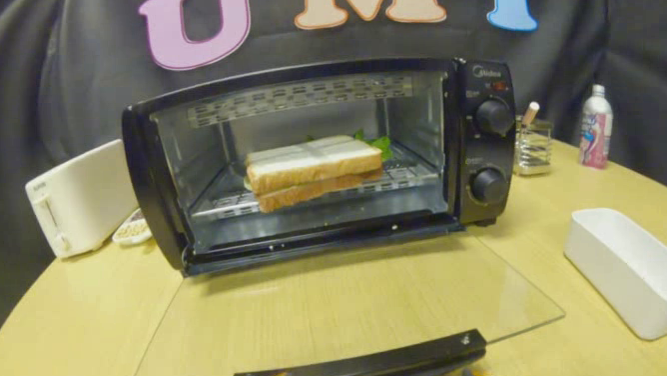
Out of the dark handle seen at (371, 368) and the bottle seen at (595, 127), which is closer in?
the dark handle

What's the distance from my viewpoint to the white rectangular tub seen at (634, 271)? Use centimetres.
14.8 centimetres

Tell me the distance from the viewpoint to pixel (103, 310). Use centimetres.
28.0 centimetres

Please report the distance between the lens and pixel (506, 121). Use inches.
9.7 inches

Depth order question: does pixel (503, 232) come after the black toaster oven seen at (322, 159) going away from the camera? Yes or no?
yes

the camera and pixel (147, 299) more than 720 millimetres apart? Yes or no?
no

